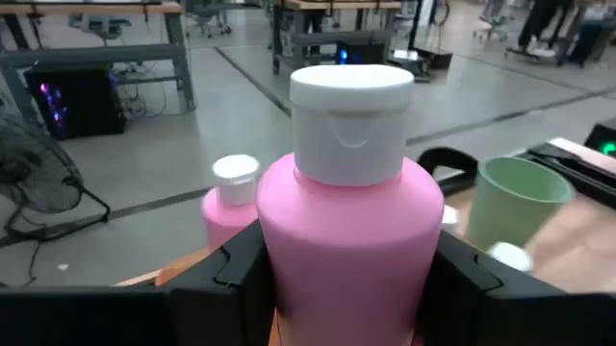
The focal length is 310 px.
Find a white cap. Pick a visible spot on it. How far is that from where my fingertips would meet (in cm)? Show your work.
Where the fingertips would meet: at (339, 230), depth ≈ 11.0 cm
White cap: at (349, 97), depth ≈ 6.0 cm
Ahead = object depth - fingertip depth = 6.0 - 11.0 = -5.0 cm
Right of the fingertips ≈ -0.2 cm
Down from the fingertips ≈ -3.4 cm
Distance = sqrt(ahead^2 + right^2 + down^2) = sqrt((-5.0)^2 + (-0.2)^2 + (-3.4)^2) = 6.0 cm
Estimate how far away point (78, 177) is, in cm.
133.7
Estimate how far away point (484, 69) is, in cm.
424.4
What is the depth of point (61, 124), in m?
2.132
